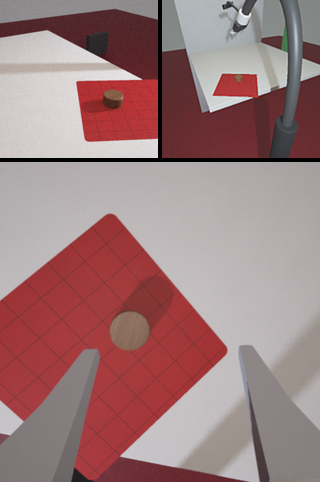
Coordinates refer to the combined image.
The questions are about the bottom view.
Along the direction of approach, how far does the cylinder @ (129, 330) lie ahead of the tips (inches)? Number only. 7.5
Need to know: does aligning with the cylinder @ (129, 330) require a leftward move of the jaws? Yes
